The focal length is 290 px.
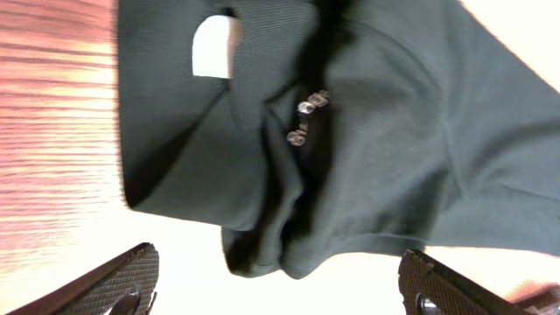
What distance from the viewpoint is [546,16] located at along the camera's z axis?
0.229 m

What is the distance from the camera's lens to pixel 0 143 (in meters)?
0.137

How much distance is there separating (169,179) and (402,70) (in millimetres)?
150

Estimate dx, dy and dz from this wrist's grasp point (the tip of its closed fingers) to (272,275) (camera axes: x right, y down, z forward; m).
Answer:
(-0.007, 0.069, 0.154)

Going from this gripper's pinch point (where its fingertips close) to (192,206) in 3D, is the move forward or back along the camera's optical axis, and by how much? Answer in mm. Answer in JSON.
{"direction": "forward", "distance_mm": 70}

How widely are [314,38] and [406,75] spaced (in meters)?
0.059

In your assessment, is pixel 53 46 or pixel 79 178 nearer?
pixel 53 46

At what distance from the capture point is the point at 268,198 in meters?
0.181

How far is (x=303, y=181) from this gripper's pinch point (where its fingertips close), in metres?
0.087

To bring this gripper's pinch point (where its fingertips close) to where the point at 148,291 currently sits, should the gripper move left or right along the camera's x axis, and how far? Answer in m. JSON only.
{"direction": "left", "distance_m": 0.041}

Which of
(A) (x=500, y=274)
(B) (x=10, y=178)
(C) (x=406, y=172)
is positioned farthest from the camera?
(A) (x=500, y=274)

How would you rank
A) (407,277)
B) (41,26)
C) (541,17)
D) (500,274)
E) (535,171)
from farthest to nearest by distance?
1. (500,274)
2. (535,171)
3. (541,17)
4. (41,26)
5. (407,277)

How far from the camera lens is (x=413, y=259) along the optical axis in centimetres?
8.7

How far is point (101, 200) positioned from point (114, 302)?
4.50 inches

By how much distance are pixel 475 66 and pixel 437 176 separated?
0.088m

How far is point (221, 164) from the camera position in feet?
0.570

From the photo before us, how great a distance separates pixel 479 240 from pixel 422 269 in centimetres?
31.4

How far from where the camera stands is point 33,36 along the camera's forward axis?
0.409 feet

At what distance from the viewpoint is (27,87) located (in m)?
0.131

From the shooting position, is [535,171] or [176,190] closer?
[176,190]

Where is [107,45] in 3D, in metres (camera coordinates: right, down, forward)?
(-0.084, -0.055, 0.135)

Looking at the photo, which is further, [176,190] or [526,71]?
[526,71]

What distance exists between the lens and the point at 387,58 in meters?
0.161

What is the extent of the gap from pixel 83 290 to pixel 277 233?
123 mm

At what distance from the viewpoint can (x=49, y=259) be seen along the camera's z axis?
171mm

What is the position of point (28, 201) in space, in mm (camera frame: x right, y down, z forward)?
(-138, 24, 153)

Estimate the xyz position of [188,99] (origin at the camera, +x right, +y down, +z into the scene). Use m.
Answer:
(-0.052, -0.033, 0.159)
